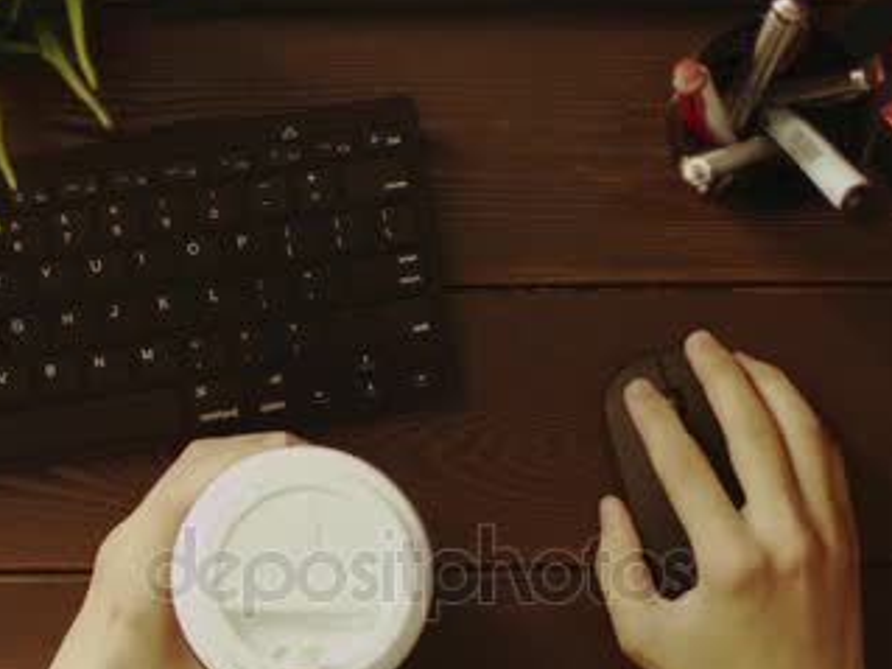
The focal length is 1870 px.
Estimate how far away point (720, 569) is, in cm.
71.9
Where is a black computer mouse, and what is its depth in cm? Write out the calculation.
Position in the image: (641, 471)
Edges: (664, 354), (669, 594)
Apparent span = sqrt((669 - 664)^2 + (594 - 354)^2) = 240 px
Real span: about 9.5 cm
Distance from the camera = focal length * real span / apparent span = 1870 * 9.5 / 240 = 74.0 cm
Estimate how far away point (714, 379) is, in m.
0.739
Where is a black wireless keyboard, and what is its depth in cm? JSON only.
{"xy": [85, 306], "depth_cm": 73.4}
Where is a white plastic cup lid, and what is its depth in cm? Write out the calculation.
Position in the image: (303, 578)
Edges: (171, 592), (429, 561)
Apparent span = sqrt((429 - 171)^2 + (592 - 561)^2) = 260 px
Real span: about 9.0 cm
Distance from the camera = focal length * real span / apparent span = 1870 * 9.0 / 260 = 64.7 cm
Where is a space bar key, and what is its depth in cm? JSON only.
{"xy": [62, 429], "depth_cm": 73.7}
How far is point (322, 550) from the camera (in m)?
0.651
